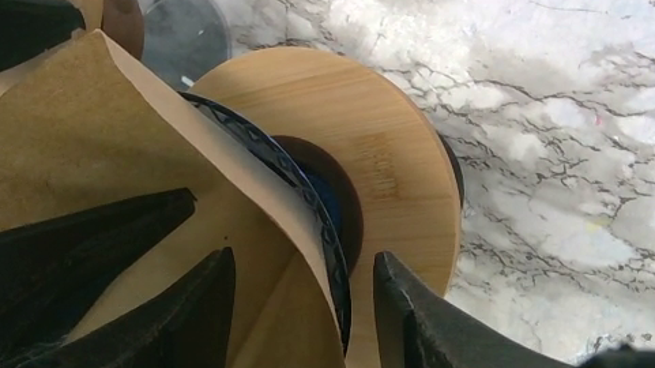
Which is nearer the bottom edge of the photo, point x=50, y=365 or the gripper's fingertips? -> Point x=50, y=365
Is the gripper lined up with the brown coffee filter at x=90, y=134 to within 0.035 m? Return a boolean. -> False
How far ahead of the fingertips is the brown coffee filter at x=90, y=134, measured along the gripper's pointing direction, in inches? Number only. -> 0.6
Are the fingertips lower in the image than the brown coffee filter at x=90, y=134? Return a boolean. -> True
